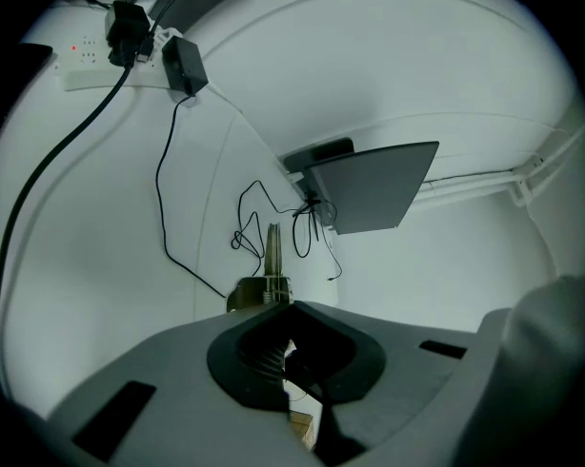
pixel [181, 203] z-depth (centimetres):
15.7
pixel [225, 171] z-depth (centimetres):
23.9
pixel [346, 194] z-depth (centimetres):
47.8
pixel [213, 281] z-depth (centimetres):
18.3
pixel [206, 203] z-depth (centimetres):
19.4
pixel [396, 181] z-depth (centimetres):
38.5
